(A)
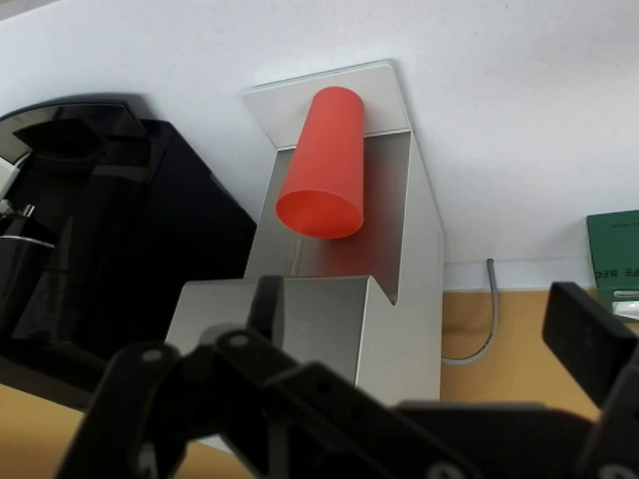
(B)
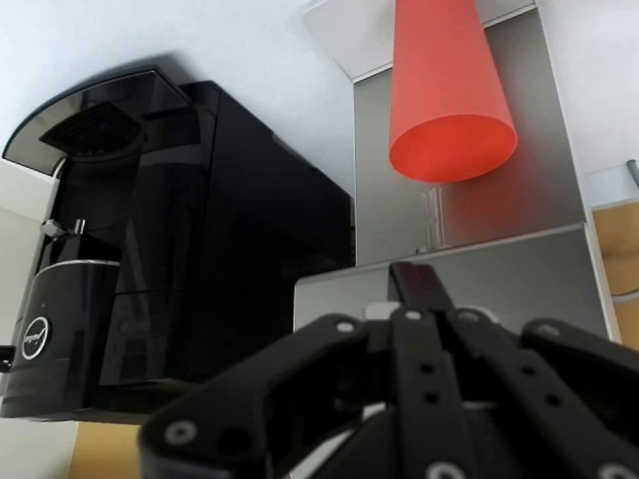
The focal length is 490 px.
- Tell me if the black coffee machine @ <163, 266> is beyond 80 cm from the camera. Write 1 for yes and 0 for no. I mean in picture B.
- 0
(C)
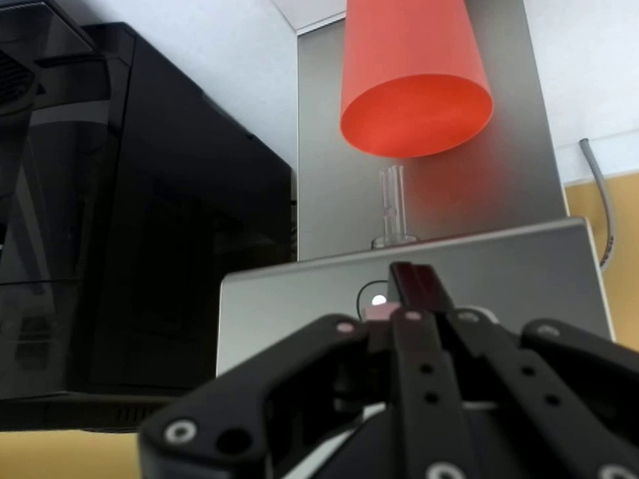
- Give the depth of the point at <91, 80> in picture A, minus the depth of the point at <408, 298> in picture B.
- 47 cm
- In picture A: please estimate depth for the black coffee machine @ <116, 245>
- 56 cm
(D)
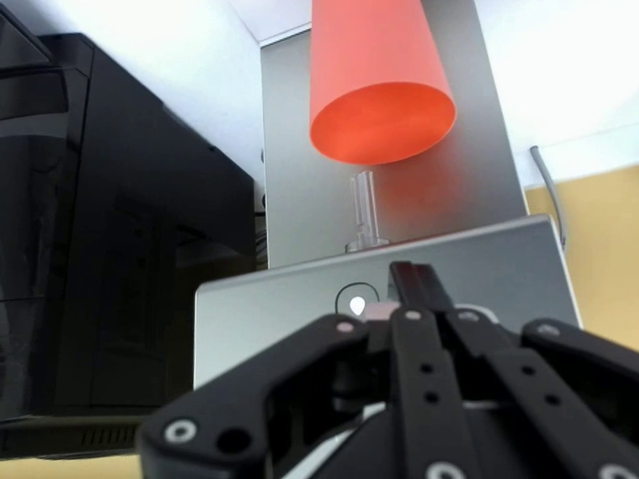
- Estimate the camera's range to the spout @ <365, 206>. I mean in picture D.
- 27 cm
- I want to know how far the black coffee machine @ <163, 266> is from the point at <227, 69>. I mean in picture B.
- 22 cm
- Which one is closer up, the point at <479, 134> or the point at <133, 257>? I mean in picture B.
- The point at <479, 134>
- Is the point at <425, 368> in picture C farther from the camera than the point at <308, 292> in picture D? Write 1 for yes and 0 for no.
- 0
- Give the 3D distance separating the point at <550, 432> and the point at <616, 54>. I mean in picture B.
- 52 cm
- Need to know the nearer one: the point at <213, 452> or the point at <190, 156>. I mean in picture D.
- The point at <213, 452>
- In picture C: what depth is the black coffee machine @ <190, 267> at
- 46 cm
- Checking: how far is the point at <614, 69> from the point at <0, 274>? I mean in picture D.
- 60 cm
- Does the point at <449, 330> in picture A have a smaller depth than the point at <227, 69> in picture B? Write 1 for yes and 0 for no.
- 0
